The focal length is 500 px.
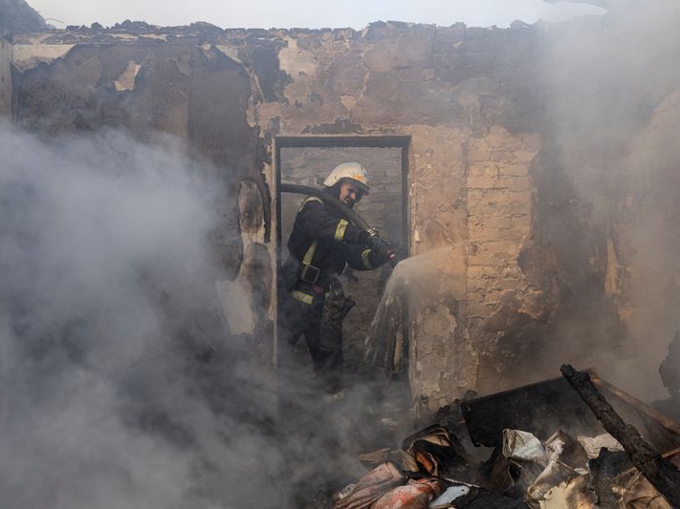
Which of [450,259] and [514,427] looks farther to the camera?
[450,259]

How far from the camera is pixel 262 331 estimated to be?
17.0 feet

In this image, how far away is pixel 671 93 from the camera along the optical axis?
464 centimetres

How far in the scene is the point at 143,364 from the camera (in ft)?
16.2

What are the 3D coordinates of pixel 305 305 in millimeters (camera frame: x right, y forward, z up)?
(-402, 5801, -589)

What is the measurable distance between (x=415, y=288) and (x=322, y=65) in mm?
2539

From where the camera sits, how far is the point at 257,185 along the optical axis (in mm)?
5196

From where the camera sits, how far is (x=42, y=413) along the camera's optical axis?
399cm

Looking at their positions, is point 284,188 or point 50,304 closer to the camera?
point 50,304

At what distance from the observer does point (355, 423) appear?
533 centimetres

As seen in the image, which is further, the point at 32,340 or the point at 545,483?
the point at 32,340

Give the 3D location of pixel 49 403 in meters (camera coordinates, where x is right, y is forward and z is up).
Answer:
(-2.42, 4.10, -1.24)

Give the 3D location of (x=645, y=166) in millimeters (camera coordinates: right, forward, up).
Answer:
(2902, 4830, 838)

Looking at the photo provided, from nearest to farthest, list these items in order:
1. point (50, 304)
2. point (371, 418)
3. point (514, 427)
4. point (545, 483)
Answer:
1. point (545, 483)
2. point (514, 427)
3. point (50, 304)
4. point (371, 418)

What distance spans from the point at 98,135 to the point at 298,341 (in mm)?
3085

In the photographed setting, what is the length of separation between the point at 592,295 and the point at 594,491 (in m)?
2.81

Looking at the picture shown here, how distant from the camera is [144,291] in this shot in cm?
504

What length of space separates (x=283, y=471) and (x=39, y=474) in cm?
191

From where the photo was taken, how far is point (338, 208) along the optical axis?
603 centimetres

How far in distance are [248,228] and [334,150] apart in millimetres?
5556

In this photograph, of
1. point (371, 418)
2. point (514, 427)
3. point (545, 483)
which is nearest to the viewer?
point (545, 483)

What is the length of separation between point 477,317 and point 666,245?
5.91 ft

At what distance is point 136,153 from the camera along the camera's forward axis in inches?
198
